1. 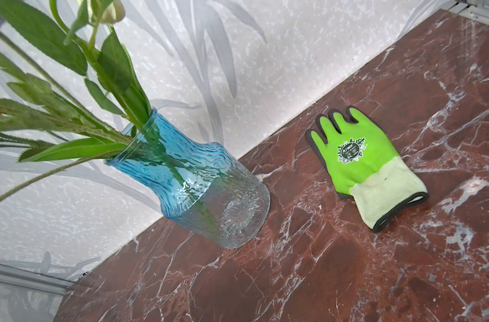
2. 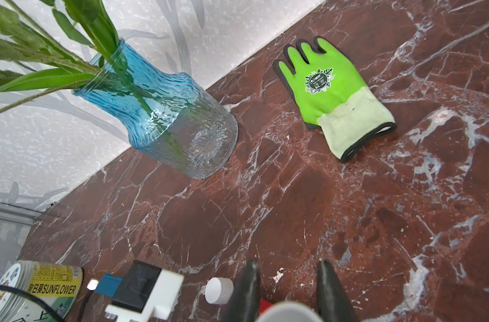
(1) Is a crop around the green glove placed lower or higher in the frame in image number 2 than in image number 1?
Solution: Higher.
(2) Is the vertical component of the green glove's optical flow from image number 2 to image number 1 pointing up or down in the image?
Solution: Down.
